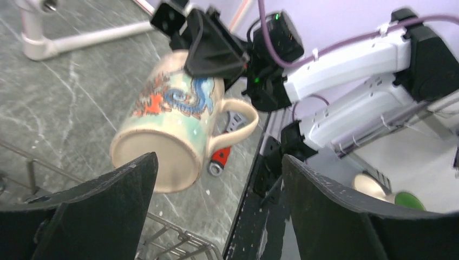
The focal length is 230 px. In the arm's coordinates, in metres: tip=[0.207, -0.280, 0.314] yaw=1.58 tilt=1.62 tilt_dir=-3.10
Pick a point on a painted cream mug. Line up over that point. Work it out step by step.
Painted cream mug: pixel (173, 130)
Where the gripper would land: below the image
Gap right in the image ≈ -0.029 m
Gap up in the image ≈ 0.028 m
Image right, in the arm's axes = (cos(yaw), sin(yaw)) = (cos(1.58), sin(1.58)) = (-0.009, 1.000)
Image up, in the arm's axes = (-sin(yaw), cos(yaw)) = (-1.000, -0.009)
Move = gap right * image right + gap up * image up = -0.029 * (-0.009, 1.000) + 0.028 * (-1.000, -0.009) = (-0.028, -0.029) m
New position = tip + move = (0.207, -0.280) + (-0.028, -0.029) = (0.179, -0.309) m
Length of the move = sqrt((-0.028)^2 + (-0.029)^2) = 0.040 m
Lined up before moving (within 0.02 m)? 0.040 >= 0.02, so no
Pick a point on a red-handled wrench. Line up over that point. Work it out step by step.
Red-handled wrench: pixel (219, 158)
Where the gripper would land: below the image
Gap right in the image ≈ 0.132 m
Gap up in the image ≈ 0.221 m
Image right, in the arm's axes = (cos(yaw), sin(yaw)) = (cos(1.58), sin(1.58)) = (-0.009, 1.000)
Image up, in the arm's axes = (-sin(yaw), cos(yaw)) = (-1.000, -0.009)
Move = gap right * image right + gap up * image up = 0.132 * (-0.009, 1.000) + 0.221 * (-1.000, -0.009) = (-0.222, 0.130) m
New position = tip + move = (0.207, -0.280) + (-0.222, 0.130) = (-0.015, -0.150) m
Length of the move = sqrt((-0.222)^2 + 0.130^2) = 0.257 m
Lined up before moving (within 0.02 m)? 0.257 >= 0.02, so no
